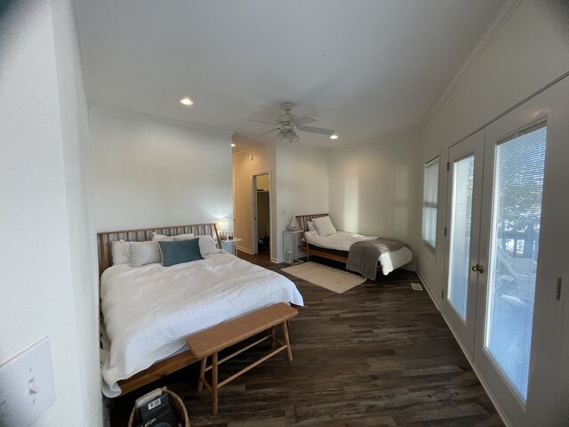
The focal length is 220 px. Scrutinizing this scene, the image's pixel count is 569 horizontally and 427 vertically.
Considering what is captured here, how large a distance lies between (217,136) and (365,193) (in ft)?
11.6

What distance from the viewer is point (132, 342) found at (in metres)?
1.55

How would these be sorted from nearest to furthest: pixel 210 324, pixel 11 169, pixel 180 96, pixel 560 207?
pixel 11 169, pixel 560 207, pixel 210 324, pixel 180 96

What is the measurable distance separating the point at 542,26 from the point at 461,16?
1.82 ft

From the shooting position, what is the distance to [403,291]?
11.7ft

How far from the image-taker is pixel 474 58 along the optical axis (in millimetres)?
2004

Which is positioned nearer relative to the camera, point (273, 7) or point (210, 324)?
point (273, 7)

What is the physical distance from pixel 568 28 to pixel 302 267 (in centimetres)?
439

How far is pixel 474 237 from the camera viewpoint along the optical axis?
1.98 meters

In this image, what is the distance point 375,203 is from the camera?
203 inches

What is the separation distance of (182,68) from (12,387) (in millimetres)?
2658

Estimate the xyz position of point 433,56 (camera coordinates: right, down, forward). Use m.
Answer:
(1.39, -1.47, 2.09)

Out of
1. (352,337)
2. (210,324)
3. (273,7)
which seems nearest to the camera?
(273,7)

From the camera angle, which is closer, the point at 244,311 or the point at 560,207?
the point at 560,207

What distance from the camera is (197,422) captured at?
1.54 metres

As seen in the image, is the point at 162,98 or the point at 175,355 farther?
the point at 162,98

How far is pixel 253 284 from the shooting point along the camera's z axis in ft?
7.39

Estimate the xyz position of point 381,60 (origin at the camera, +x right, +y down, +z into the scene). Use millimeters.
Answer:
(937, -1468, 2150)

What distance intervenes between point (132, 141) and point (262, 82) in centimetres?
232

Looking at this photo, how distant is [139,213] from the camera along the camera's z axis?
139 inches

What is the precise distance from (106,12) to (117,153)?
2.18 metres

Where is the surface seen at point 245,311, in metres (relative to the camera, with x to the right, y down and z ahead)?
(-0.36, 0.93, 2.11)

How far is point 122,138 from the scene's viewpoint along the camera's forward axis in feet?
11.0
